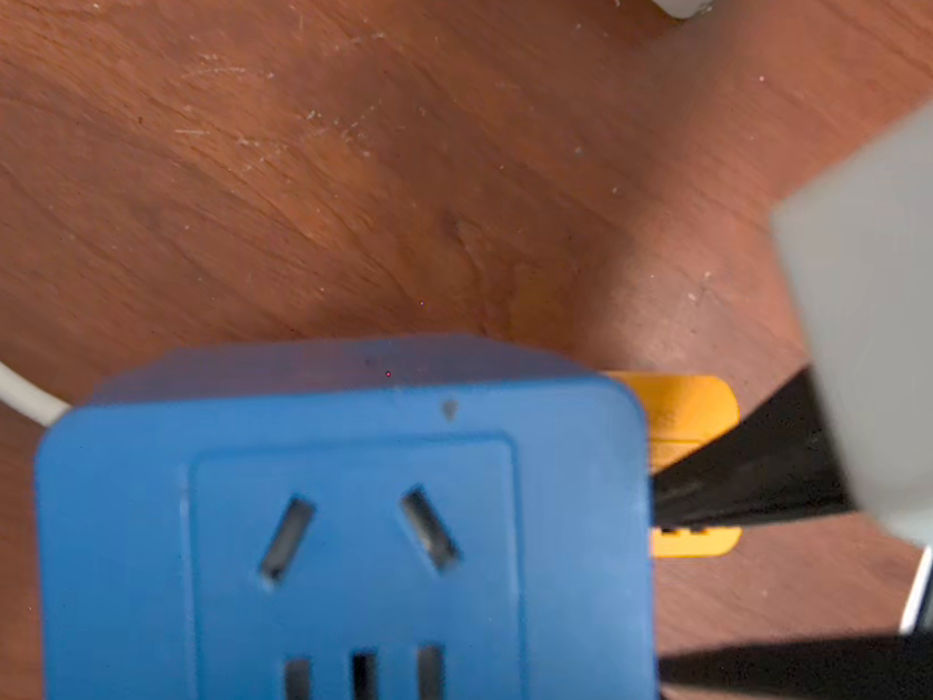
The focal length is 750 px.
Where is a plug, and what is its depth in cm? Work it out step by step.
Position in the image: (350, 608)
Edge pixels: (43, 648), (654, 628)
Apparent span = sqrt((654 - 43)**2 + (648 - 628)**2) = 611 px
Real span ~ 5.8 cm
Distance = focal length * real span / apparent span = 750 * 5.8 / 611 = 7.1 cm
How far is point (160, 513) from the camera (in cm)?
6.9
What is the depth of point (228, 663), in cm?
6.8
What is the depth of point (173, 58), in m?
0.225
